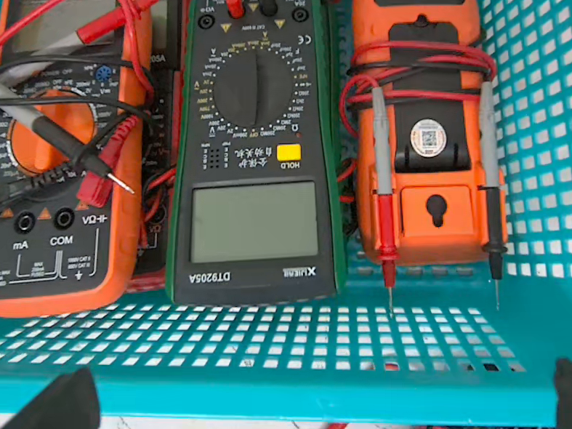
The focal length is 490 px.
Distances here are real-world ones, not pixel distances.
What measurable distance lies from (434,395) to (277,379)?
0.063 metres

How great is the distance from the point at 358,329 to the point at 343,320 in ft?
0.048

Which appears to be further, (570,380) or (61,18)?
(61,18)

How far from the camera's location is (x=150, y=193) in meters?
0.280

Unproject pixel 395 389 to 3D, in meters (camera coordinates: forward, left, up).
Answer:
(0.207, -0.045, -0.063)

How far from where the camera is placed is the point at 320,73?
263 millimetres

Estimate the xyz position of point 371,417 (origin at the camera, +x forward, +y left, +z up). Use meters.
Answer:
(0.208, -0.035, -0.072)

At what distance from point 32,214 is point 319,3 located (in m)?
0.185

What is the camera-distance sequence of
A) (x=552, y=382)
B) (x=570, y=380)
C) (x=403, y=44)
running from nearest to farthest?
1. (x=570, y=380)
2. (x=552, y=382)
3. (x=403, y=44)

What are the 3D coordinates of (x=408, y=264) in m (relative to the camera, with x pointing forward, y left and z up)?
(0.287, -0.072, -0.025)

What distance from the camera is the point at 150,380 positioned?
0.221m

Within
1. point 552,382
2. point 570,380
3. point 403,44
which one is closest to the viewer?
point 570,380

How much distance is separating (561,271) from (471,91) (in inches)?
3.94

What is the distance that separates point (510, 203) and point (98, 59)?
0.241 m

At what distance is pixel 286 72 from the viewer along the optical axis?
0.263 m

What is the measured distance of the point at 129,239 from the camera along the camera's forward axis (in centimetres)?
25.0

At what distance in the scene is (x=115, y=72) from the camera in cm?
25.6

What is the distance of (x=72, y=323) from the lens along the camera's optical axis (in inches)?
11.29

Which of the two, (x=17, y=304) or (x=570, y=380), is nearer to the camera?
(x=570, y=380)

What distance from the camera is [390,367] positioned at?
224 mm

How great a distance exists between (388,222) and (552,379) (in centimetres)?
9.9

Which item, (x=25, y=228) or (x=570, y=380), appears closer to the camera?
(x=570, y=380)

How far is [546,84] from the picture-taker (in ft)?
0.800
